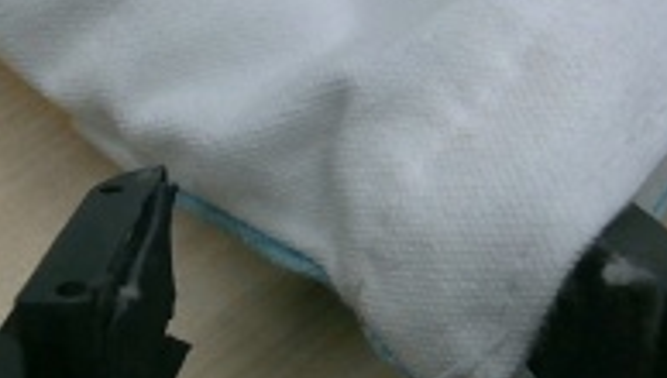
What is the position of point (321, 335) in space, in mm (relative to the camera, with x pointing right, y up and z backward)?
(-3, -27, -140)

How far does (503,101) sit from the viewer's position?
0.09 meters

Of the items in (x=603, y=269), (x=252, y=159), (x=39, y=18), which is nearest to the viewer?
(x=603, y=269)

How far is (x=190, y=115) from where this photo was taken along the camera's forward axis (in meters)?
0.11

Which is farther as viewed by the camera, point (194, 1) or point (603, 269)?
point (194, 1)

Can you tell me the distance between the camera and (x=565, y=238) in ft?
0.27

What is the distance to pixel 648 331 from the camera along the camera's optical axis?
0.07 meters

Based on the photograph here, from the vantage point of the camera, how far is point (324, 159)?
10.0 cm

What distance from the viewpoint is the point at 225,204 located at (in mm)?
115

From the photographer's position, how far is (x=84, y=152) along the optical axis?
147 millimetres

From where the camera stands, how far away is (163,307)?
94mm

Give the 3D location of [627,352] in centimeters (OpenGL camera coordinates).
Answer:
(2.9, -1.6, -7.6)

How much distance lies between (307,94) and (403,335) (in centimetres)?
3.5

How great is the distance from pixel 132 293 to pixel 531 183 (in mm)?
45

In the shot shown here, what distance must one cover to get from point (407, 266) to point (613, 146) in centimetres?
2.7

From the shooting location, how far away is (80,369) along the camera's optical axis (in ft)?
0.23

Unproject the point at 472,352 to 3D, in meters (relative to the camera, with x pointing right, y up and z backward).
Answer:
(0.016, -0.019, -0.087)

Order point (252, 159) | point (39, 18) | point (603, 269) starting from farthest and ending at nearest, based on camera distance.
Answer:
point (39, 18) > point (252, 159) > point (603, 269)

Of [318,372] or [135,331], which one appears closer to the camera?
[135,331]

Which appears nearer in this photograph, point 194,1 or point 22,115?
point 194,1

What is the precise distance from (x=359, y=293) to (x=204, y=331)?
58mm
